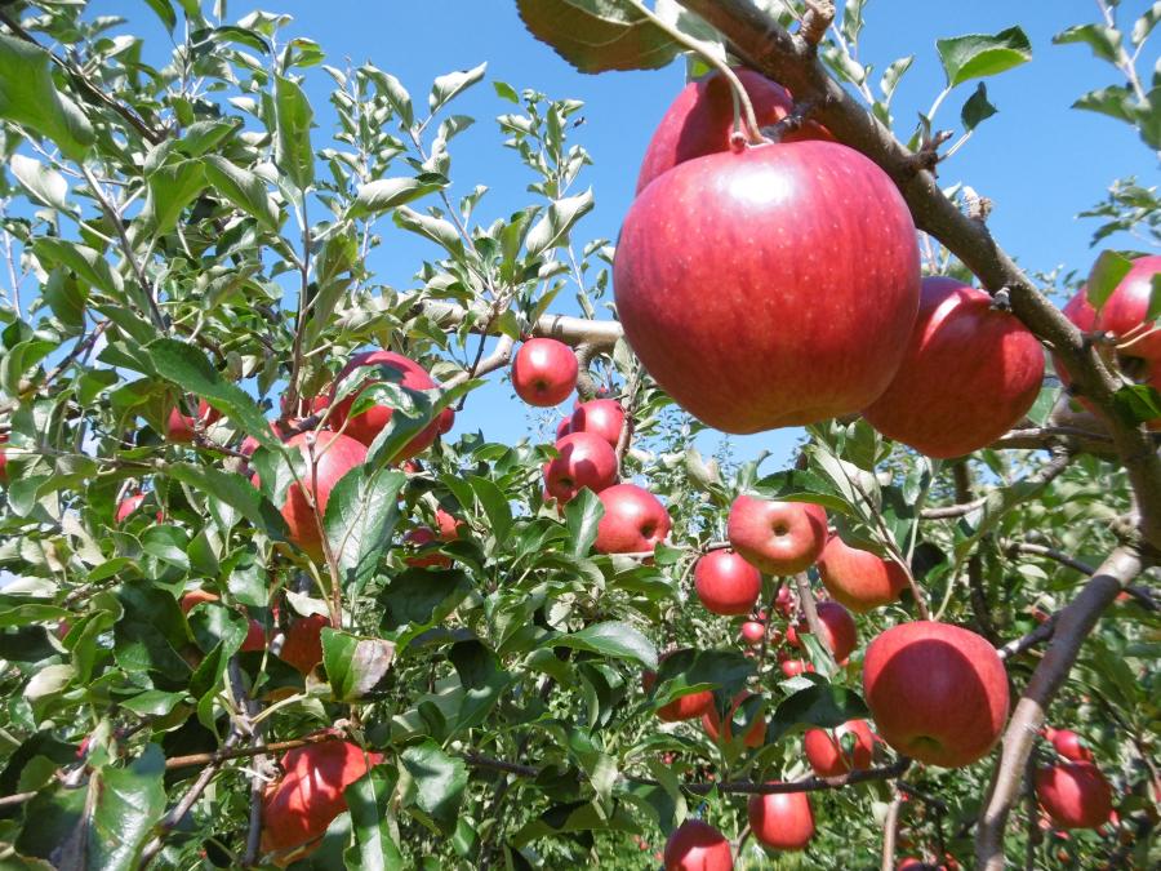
The small apple at (935, 692) measures 3.0 in across.
The width of the large red apple at (770, 284) is 3.6 in.
The camera is separated from the large red apple at (770, 284) by 11.7 in.
